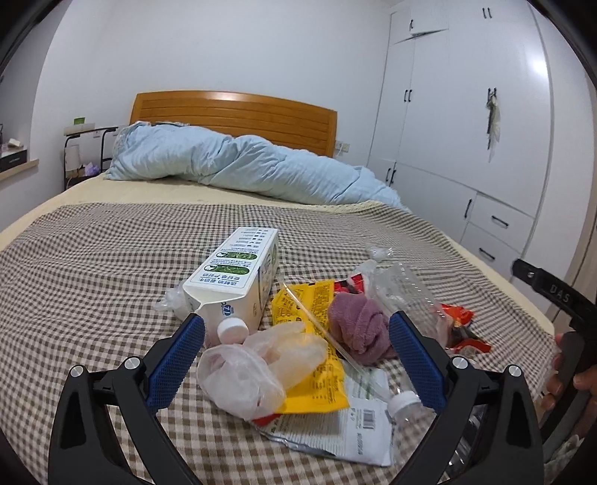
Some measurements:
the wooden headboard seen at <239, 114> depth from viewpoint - 1560 mm
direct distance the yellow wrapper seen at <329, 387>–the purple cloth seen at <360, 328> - 72 mm
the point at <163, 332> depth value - 221 mm
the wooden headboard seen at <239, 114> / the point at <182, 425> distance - 1920 mm
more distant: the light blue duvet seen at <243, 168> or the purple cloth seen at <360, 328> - The light blue duvet
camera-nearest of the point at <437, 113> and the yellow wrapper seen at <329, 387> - The yellow wrapper seen at <329, 387>
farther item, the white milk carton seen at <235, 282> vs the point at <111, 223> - The point at <111, 223>
